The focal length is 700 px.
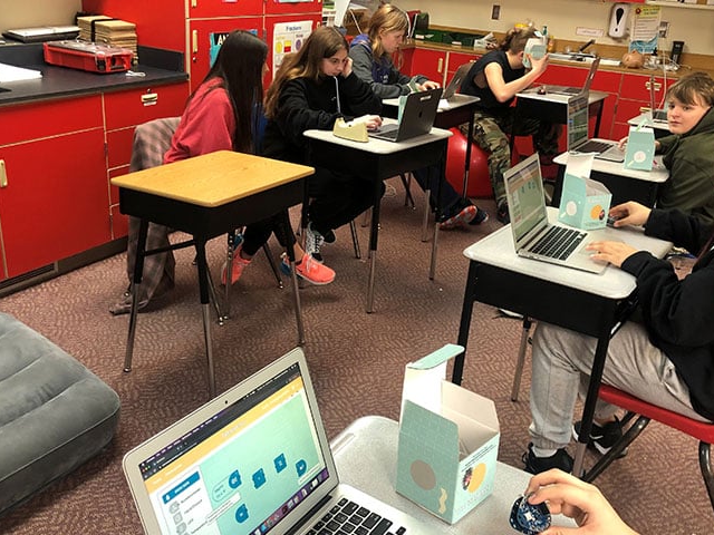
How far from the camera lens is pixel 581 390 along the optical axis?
2068 millimetres

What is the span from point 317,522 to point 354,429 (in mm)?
271

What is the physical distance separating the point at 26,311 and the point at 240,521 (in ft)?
8.16

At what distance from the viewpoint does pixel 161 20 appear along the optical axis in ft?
12.6

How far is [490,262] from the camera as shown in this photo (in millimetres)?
1938

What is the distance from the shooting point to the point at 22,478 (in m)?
1.90

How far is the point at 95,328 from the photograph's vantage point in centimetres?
299

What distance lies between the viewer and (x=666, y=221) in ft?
7.28

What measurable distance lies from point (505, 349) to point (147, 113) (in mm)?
2194

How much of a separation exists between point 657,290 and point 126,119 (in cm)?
275

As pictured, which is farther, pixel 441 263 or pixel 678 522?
pixel 441 263

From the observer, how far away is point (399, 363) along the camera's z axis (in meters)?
2.89

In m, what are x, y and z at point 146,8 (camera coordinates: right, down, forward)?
(-1.16, -1.43, 3.88)

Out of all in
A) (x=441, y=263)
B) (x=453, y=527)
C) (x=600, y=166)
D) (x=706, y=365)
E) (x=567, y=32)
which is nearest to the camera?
(x=453, y=527)

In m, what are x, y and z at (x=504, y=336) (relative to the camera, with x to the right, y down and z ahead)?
(0.68, 0.32, 3.20)

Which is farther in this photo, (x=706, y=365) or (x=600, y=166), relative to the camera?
(x=600, y=166)

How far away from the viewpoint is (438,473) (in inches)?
43.3

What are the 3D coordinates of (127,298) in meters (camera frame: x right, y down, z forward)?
(-1.04, 0.14, 3.18)

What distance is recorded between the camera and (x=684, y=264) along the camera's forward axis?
4023 mm

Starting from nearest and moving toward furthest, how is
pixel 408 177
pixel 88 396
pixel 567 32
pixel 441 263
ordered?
pixel 88 396 → pixel 441 263 → pixel 408 177 → pixel 567 32

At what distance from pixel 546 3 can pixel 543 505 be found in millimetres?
6213

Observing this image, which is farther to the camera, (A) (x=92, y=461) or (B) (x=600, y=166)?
(B) (x=600, y=166)

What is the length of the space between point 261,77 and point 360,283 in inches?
46.2
